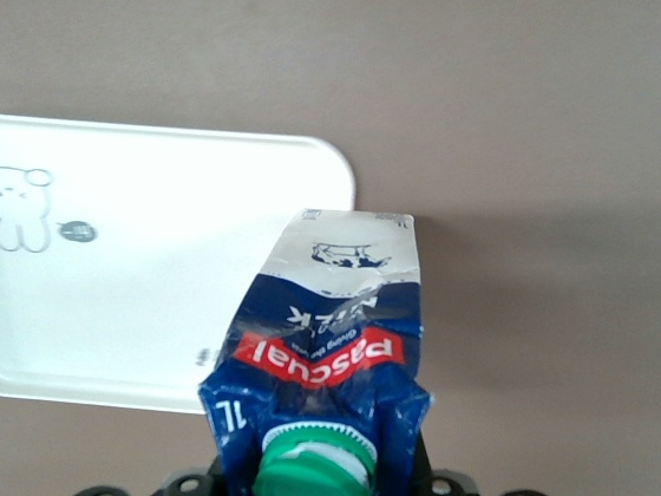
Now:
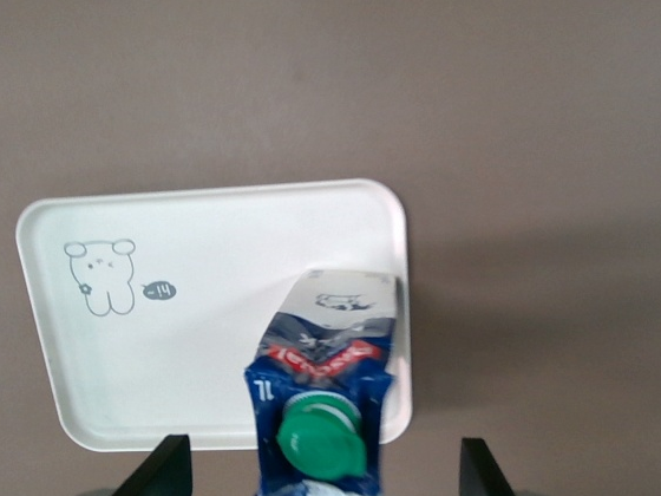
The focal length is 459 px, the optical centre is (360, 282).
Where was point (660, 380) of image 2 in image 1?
[594, 386]
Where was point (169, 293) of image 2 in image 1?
[89, 235]
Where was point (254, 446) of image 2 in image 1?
[172, 407]
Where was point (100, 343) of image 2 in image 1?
[9, 280]
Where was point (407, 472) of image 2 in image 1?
hidden
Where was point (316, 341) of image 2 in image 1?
moved
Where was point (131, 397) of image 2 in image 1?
[42, 342]
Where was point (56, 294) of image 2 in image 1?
out of view
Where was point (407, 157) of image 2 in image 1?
[365, 119]
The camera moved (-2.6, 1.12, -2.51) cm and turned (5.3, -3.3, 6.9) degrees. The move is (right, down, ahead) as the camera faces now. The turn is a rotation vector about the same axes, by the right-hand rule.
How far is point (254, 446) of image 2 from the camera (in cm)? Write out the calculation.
In image 1: (172, 407)
Lens distortion: small
Without the rotation = (172, 407) rotated by (-5.3, 3.3, -6.9) degrees = (216, 471)
Shift in x = 216 - 254 = -38 px
Pixels from centre = 216 - 360 = -144 px
Depth = (focal length * move right - pixels from centre * move ahead) / shift = (459 * (-2.6) - (-144) * (-2.51)) / (-38) = (-1193.4 - 361.44) / (-38) = -1554.84 / (-38) = 40.9 cm
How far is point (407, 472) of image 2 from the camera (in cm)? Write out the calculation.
In image 1: hidden, so can't triangulate
Depth: about 40.4 cm
